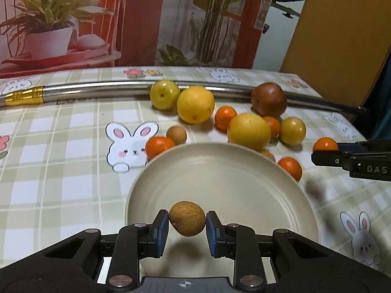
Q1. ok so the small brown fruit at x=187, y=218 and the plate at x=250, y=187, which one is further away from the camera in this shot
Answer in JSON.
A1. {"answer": "plate"}

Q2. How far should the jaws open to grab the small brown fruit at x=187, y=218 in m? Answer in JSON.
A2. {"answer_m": 0.027}

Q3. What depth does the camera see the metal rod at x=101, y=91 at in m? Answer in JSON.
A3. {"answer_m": 0.328}

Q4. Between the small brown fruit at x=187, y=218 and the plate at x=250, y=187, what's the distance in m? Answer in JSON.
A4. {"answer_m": 0.128}

